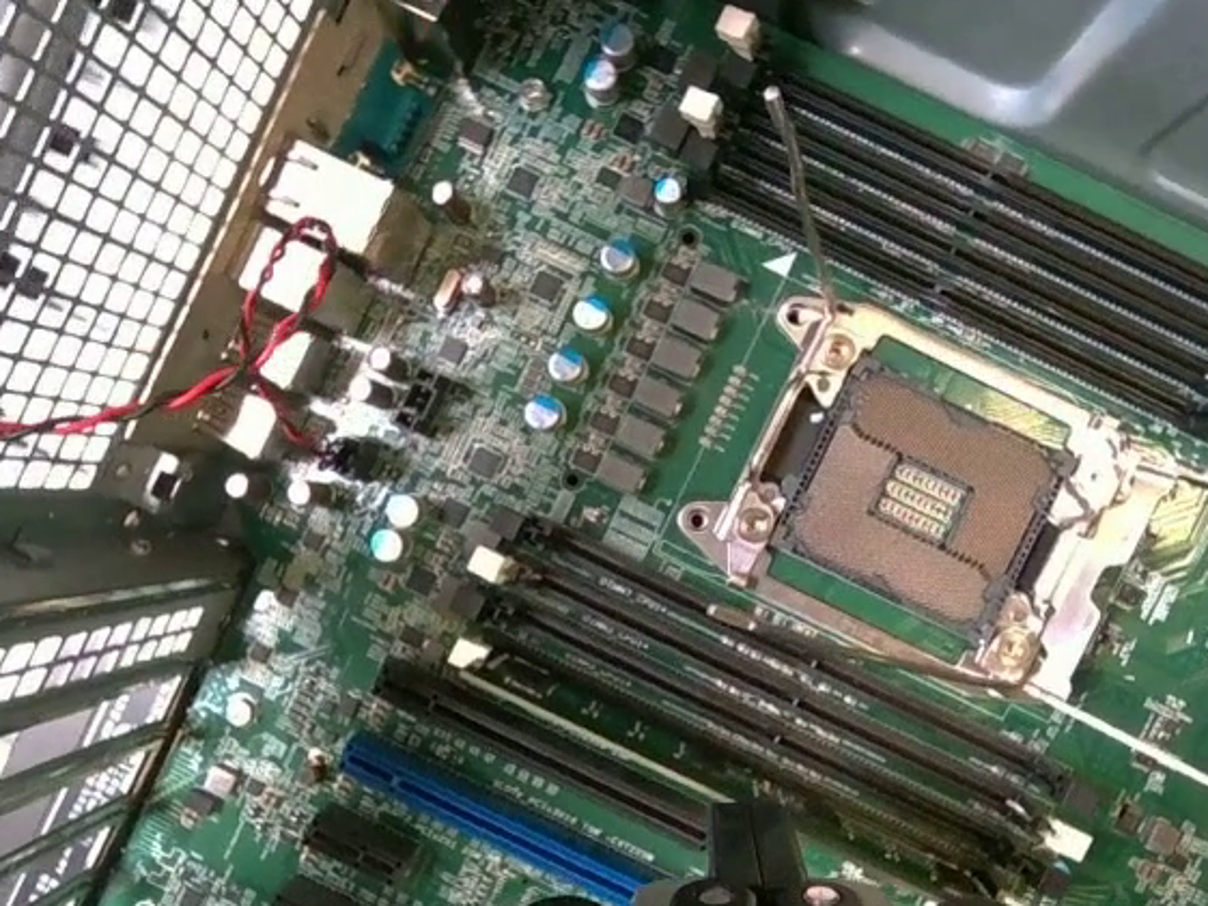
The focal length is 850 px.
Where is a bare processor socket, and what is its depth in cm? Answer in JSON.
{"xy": [926, 496], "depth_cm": 20.9}
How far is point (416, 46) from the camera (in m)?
0.201
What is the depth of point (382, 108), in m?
0.202
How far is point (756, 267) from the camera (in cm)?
20.9
